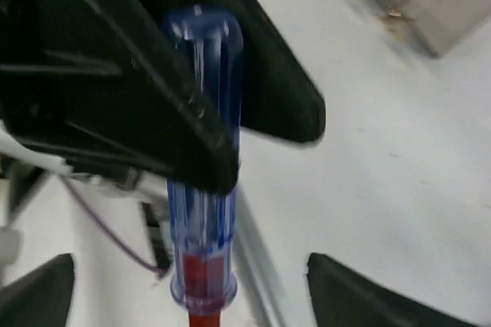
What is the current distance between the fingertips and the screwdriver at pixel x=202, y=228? roughly 3.0 centimeters
